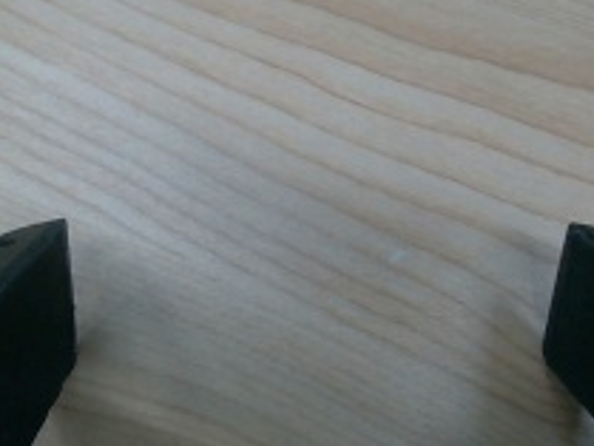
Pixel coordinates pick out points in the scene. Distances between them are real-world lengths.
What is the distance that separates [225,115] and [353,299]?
0.046 meters

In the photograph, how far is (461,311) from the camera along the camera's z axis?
0.106m

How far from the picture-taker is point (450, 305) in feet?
0.350

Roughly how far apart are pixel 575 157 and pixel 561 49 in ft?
0.093

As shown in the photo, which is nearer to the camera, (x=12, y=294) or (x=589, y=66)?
(x=12, y=294)

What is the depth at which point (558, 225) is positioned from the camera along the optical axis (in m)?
0.116

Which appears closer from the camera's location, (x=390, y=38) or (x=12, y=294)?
(x=12, y=294)

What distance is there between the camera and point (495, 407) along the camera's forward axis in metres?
0.099

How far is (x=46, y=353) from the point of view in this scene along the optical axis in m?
0.079

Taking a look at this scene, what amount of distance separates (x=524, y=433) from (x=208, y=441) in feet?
0.159

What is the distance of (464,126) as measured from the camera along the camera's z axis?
0.126 metres

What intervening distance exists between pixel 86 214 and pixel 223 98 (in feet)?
0.120

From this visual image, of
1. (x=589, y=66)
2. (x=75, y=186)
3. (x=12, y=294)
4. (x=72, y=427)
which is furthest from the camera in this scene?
(x=589, y=66)

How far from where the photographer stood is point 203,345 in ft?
0.330

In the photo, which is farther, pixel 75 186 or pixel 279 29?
pixel 279 29

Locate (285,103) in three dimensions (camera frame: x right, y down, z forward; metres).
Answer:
(-0.003, -0.024, 0.126)

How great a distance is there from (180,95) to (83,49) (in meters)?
0.025

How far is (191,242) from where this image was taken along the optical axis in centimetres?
11.0

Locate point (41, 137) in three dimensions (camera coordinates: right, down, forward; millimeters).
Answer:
(-51, -17, 119)

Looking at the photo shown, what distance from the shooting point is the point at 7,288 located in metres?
0.069

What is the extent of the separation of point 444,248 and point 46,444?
0.242 feet

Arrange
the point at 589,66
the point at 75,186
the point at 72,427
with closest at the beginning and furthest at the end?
the point at 72,427
the point at 75,186
the point at 589,66

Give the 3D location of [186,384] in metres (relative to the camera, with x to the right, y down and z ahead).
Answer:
(-0.018, 0.026, 0.097)
